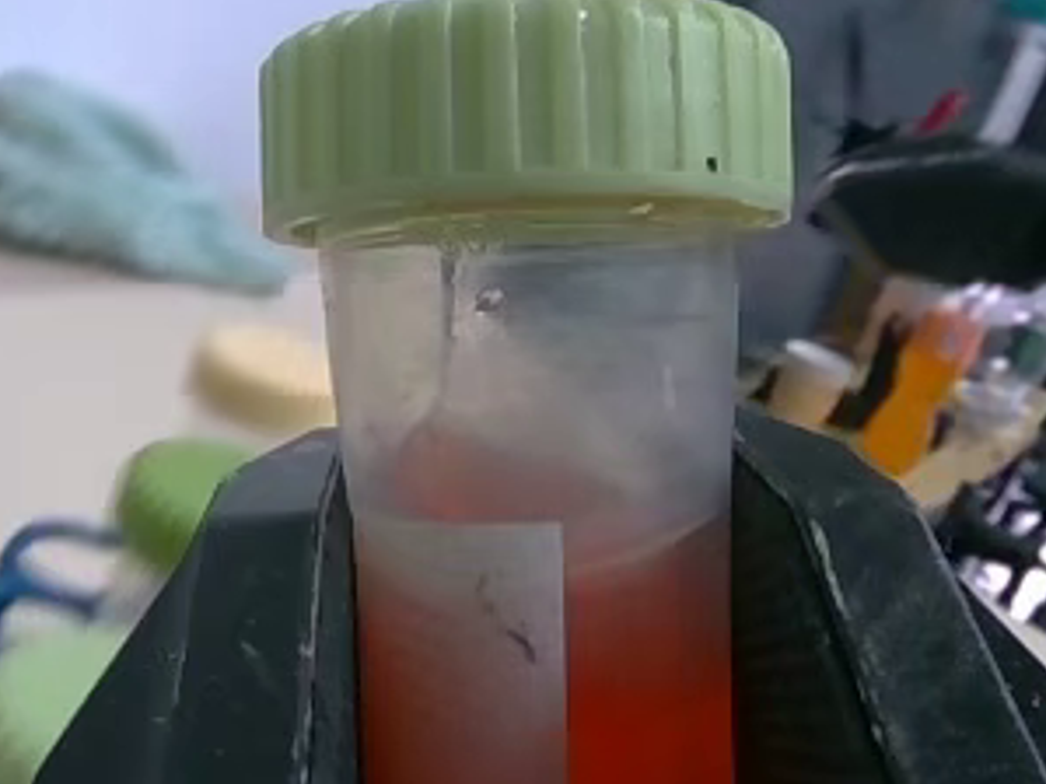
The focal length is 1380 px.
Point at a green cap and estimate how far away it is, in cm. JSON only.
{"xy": [523, 103], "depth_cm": 7.4}
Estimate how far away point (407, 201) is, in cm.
7.7
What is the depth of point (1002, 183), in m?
0.24
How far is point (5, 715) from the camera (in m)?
0.15
